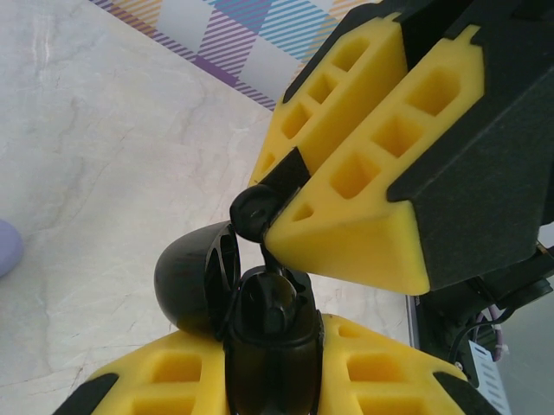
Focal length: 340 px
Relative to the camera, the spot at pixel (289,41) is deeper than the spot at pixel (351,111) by 49.8 centimetres.
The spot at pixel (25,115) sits 33.4 centimetres from the camera.
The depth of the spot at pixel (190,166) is 39.8 centimetres.
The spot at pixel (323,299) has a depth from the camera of 35.6 centimetres.
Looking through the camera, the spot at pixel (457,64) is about 6.7 centimetres away.
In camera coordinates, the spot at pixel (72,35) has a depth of 46.4 centimetres.
